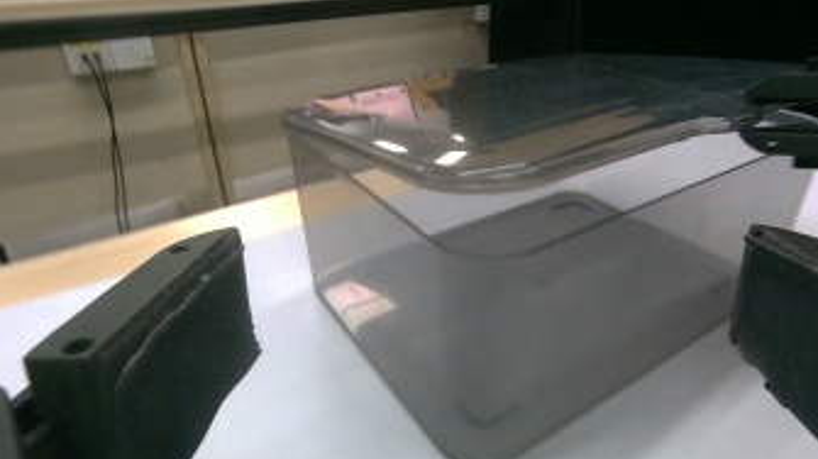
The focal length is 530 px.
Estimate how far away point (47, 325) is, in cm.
27.7
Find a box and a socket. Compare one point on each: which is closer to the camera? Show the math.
Box: at (567, 250), depth ≈ 16.8 cm
Socket: at (125, 54), depth ≈ 116.9 cm
Comparison: 16.8 < 116.9
Closer: box
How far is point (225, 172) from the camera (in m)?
1.45
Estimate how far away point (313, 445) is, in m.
0.21
